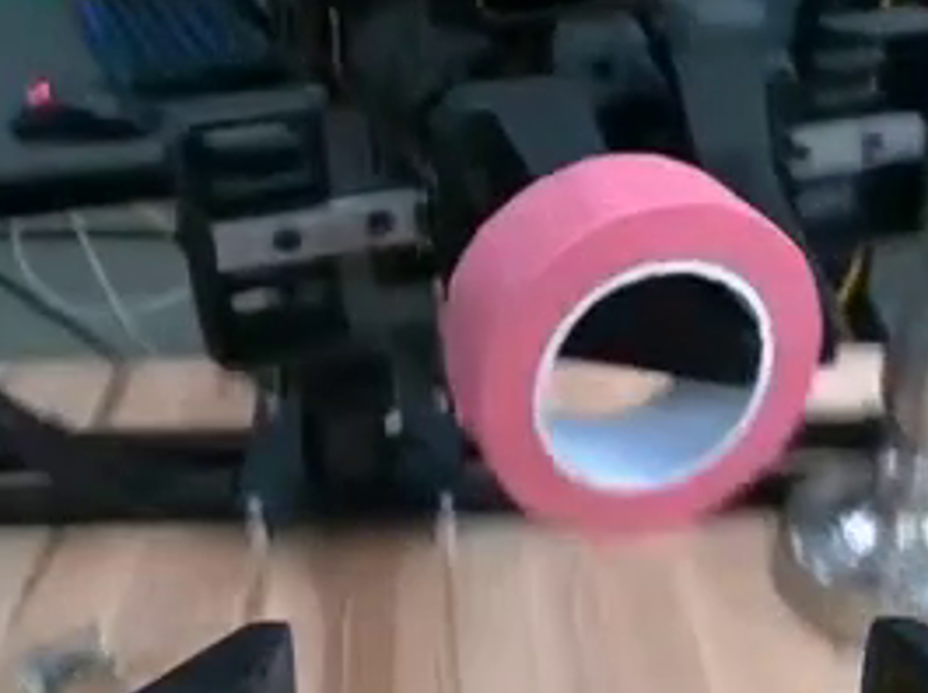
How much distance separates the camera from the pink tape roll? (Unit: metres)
About 0.172 metres.
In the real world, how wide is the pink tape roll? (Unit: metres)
About 0.060 metres.
